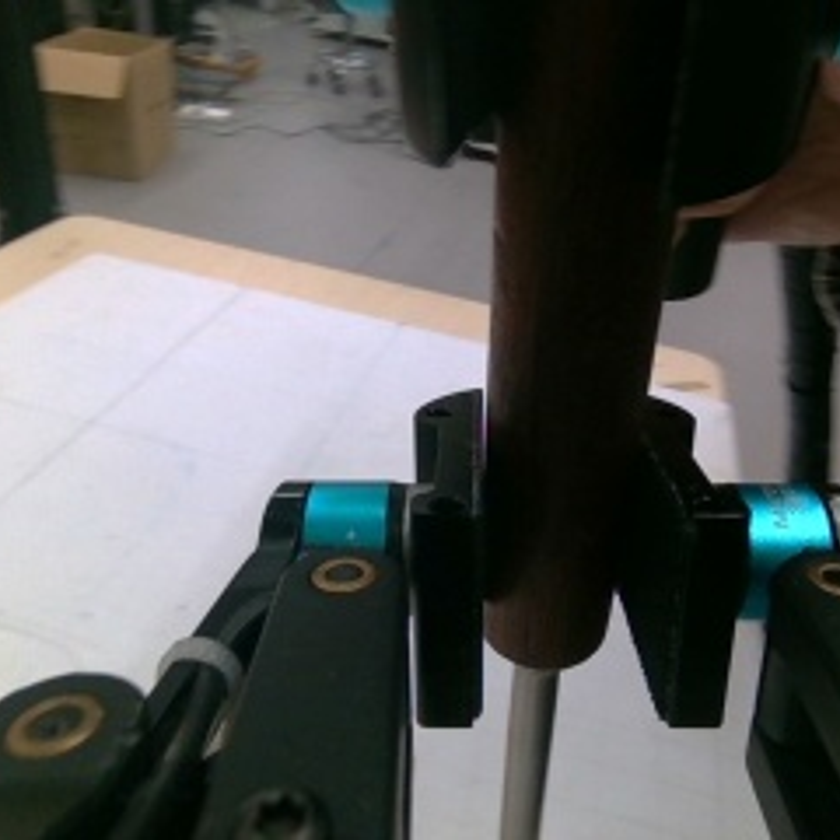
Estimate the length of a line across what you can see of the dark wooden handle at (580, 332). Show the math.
Physical span ~ 1.7 cm
Edges: (493, 328), (651, 336)
Span in the image = sqrt((651 - 493)**2 + (336 - 328)**2) = 158 px
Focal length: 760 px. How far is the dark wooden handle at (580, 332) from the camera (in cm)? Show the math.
Depth = focal length * physical span / span in the image = 760 * 1.7 / 158 = 8.2 cm
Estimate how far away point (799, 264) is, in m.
0.233
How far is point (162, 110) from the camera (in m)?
2.535
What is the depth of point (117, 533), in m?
0.360
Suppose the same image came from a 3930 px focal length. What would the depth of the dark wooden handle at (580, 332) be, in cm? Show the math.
Depth = focal length * physical span / span in the image = 3930 * 1.7 / 158 = 42.3 cm
